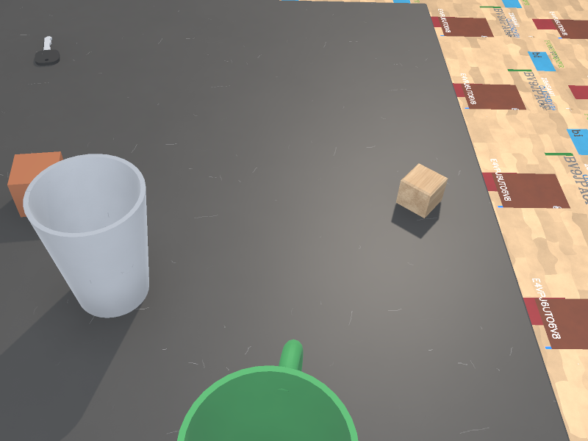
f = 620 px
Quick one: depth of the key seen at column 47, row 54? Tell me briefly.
About 64.1cm.
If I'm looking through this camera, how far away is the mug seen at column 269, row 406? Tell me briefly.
About 31.7cm.
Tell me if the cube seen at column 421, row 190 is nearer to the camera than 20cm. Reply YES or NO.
NO
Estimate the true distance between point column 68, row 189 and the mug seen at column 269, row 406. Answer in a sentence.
The distance is about 19.7cm.
